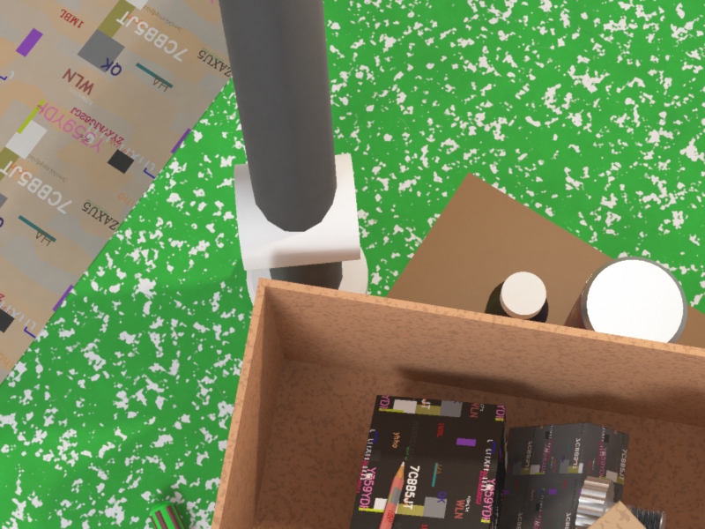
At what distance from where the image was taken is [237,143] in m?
1.190

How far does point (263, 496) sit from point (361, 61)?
35.7cm

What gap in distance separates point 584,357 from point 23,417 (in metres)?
0.435

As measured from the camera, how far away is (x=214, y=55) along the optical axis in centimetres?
191.0

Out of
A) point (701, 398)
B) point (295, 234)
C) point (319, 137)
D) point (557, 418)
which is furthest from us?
point (557, 418)

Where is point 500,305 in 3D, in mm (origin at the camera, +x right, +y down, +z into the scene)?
(102, 28, 1029)

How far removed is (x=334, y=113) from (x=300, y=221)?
0.279 meters

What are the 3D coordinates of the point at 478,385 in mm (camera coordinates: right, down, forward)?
(94, 90, 1113)

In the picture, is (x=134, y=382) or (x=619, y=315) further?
(x=134, y=382)

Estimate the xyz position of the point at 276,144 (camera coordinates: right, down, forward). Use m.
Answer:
(-0.043, -0.068, 0.850)

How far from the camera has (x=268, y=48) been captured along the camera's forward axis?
0.765m

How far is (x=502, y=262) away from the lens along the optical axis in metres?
1.160

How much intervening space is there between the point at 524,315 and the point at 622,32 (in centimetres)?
31.8

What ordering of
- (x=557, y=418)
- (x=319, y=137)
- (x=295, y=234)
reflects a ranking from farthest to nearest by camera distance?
1. (x=557, y=418)
2. (x=295, y=234)
3. (x=319, y=137)

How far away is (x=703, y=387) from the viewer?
3.264 feet

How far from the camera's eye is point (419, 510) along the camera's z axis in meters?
0.995

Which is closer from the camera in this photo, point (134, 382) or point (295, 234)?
point (295, 234)

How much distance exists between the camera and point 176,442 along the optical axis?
112.6cm

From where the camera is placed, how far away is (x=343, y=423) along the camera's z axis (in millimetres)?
1125

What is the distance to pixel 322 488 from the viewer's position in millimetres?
1112

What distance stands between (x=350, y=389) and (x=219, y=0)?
1.465ft

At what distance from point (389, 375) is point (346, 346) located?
84mm
